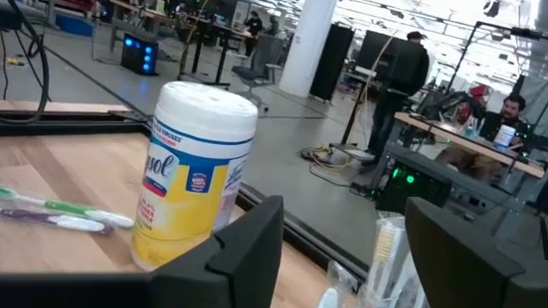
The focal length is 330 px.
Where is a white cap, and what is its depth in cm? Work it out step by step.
Position in the image: (209, 112)
Edges: (158, 101), (255, 122)
Span in pixels = sqrt((255 - 158)^2 + (122 - 101)^2) = 99 px
True span: about 9.9 cm
Distance = focal length * true span / span in pixels = 330 * 9.9 / 99 = 33.0 cm
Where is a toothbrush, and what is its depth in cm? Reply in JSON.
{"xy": [86, 212], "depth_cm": 41.8}
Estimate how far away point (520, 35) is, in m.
4.136
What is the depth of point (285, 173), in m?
3.104
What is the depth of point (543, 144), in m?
2.992
